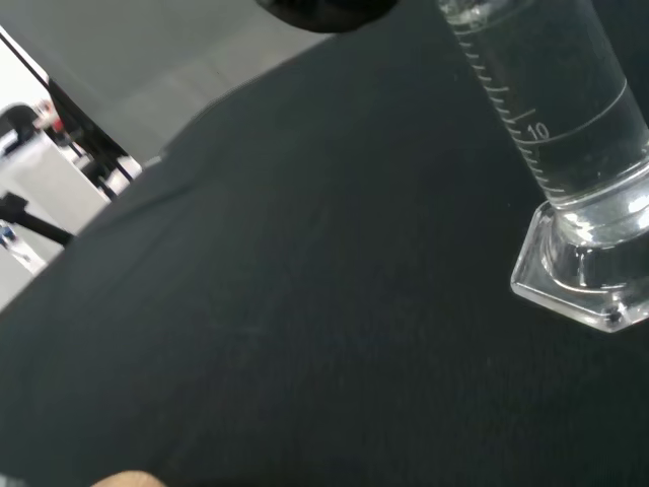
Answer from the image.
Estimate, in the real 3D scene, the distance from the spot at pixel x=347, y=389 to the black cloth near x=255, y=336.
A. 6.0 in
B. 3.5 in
B. 3.5 in

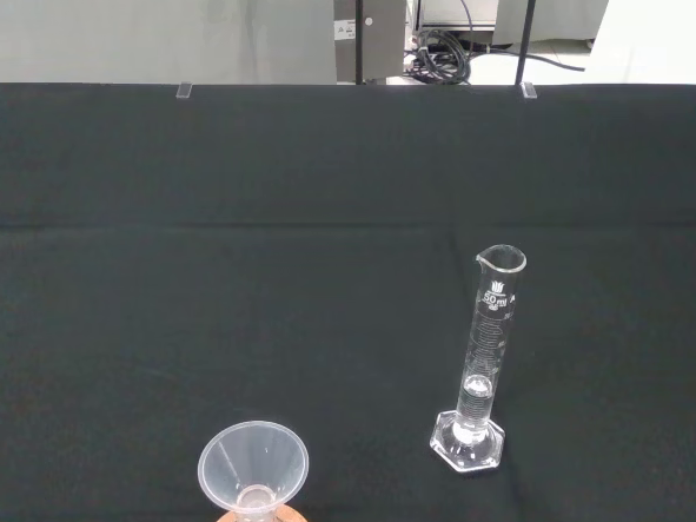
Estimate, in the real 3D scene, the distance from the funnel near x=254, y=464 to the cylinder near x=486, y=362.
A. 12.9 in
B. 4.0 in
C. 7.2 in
C. 7.2 in

